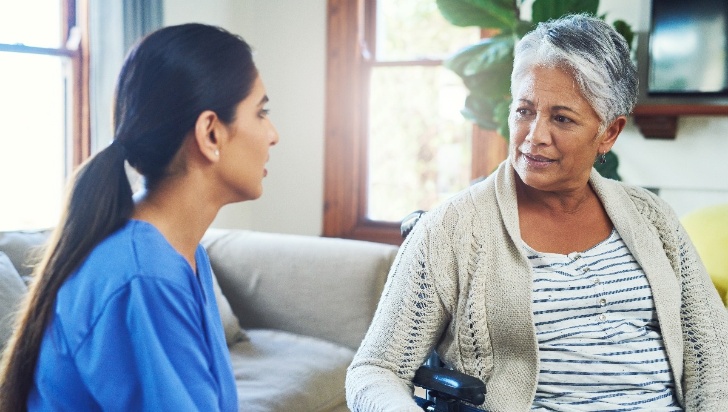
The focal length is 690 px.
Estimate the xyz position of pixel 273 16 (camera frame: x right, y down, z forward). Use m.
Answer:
(-0.55, -1.14, 4.16)

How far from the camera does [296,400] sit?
2.05 metres

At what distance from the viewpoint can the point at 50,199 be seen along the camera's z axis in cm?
327

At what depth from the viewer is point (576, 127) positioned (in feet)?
4.56

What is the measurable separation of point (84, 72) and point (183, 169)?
2536mm

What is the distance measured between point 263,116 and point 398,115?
9.86 ft

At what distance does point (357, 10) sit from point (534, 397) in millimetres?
3061

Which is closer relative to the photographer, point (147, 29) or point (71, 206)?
point (71, 206)

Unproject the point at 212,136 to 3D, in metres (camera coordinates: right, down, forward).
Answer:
(-0.23, -0.10, 1.04)

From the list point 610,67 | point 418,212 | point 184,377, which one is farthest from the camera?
point 418,212

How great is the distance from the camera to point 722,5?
3.19 meters

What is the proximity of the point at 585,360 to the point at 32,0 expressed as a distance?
9.31 feet

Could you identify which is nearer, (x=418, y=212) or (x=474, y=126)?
(x=418, y=212)

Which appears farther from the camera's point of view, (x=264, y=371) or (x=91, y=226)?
(x=264, y=371)

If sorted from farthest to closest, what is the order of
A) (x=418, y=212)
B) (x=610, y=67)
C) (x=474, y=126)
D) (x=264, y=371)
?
(x=474, y=126) → (x=264, y=371) → (x=418, y=212) → (x=610, y=67)

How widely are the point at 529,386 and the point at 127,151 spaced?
84 centimetres

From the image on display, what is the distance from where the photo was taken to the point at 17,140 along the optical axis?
123 inches

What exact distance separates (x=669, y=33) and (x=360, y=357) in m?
2.65

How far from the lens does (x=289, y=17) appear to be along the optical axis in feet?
13.6

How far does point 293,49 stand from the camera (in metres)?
4.14

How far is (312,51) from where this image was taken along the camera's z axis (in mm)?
4109

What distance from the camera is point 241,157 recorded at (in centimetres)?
108

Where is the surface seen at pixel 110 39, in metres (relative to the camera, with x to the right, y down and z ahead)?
(-1.15, -0.76, 3.14)
